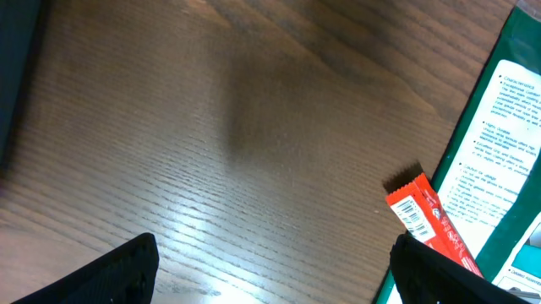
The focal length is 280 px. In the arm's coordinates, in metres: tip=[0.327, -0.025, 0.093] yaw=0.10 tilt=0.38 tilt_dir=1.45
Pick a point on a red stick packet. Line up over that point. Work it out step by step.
Red stick packet: at (414, 202)
Spot straight below the gripper: (258, 187)
Offset right in the image ≈ 0.108 m
Offset up in the image ≈ -0.008 m
Image right, in the arm's axes = (cos(yaw), sin(yaw)) = (cos(0.10), sin(0.10)) = (0.995, 0.100)
Image up, in the arm's axes = (-sin(yaw), cos(yaw)) = (-0.100, 0.995)
Move = offset right × image right + offset up × image up = 0.108 × (0.995, 0.100) + (-0.008) × (-0.100, 0.995) = (0.108, 0.003) m
Goal = tip + move = (0.327, -0.025) + (0.108, 0.003) = (0.435, -0.022) m
Distance to move = √(0.108² + 0.003²) = 0.108 m
Lined up before moving (within 0.02 m)? 0.108 ≥ 0.02, so no
